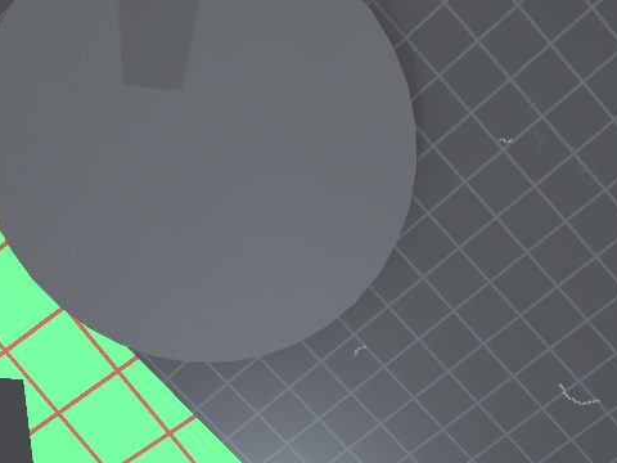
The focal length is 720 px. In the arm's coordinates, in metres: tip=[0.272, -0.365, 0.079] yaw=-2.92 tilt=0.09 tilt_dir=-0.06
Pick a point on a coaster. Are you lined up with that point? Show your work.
Coaster: pixel (197, 165)
Spot straight below the gripper: (396, 324)
Offset right in the picture ~ -0.041 m
Offset up in the picture ~ 0.034 m
Picture right, in the arm's axes = (cos(yaw), sin(yaw)) = (cos(-2.92), sin(-2.92)) = (-0.976, -0.220)
Picture up, in the arm's axes = (-sin(yaw), cos(yaw)) = (0.220, -0.976)
Move = offset right * picture right + offset up * picture up = -0.041 * (-0.976, -0.220) + 0.034 * (0.220, -0.976) = (0.047, -0.024) m
Target = tip + move = (0.272, -0.365) + (0.047, -0.024) = (0.319, -0.389) m
Distance to move = sqrt(0.047**2 + (-0.024)**2) = 0.053 m
Lined up (within 0.02 m)? 0.053 >= 0.02, so no
